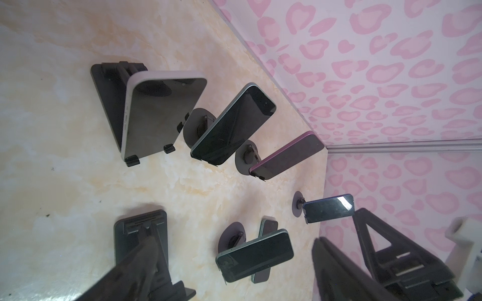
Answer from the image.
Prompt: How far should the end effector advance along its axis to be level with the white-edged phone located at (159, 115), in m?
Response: 0.107 m ahead.

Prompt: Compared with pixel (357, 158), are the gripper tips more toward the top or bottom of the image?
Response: The gripper tips are nearer the bottom of the image than pixel (357, 158).

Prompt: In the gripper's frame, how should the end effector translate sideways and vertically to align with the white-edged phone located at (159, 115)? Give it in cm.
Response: To center the white-edged phone located at (159, 115) on the tool axis, the gripper moves 7.4 cm to the left and 4.1 cm up.

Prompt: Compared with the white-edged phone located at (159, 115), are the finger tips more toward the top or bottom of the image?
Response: The finger tips are closer to the bottom edge than the white-edged phone located at (159, 115).

